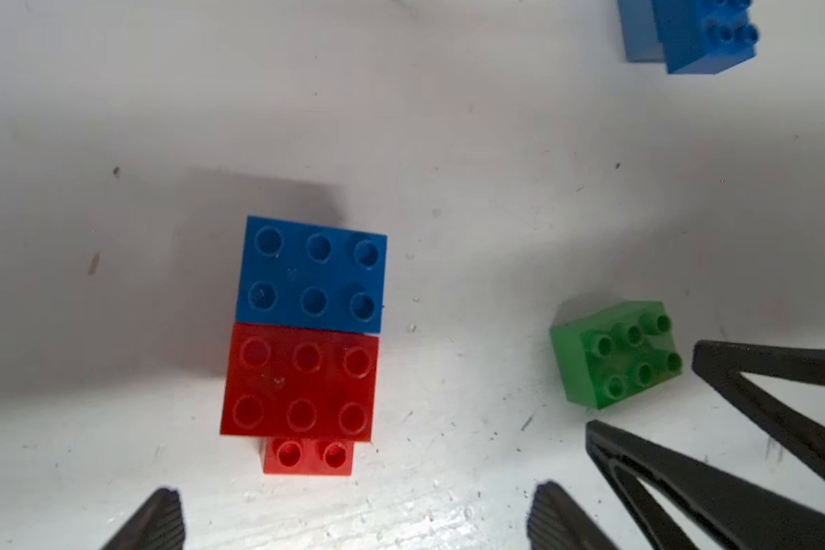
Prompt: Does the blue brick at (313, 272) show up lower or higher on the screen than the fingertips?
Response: higher

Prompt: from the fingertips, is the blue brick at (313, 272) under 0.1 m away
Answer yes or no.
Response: yes

